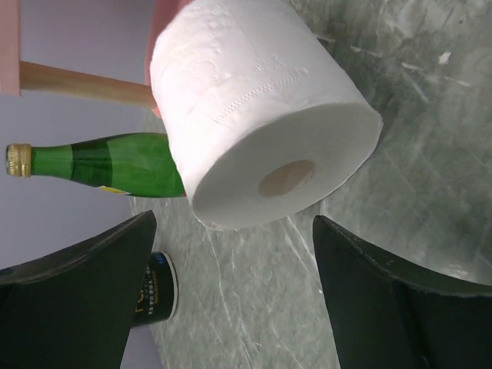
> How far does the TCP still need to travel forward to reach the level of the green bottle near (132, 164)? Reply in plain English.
Along the tool axis, the green bottle near (132, 164) sits beyond the tool tip by 11.2 cm.
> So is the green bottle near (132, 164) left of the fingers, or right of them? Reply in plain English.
In the photo, the green bottle near (132, 164) is found to the left of the gripper.
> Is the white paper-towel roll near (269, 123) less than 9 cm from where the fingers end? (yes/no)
Yes.
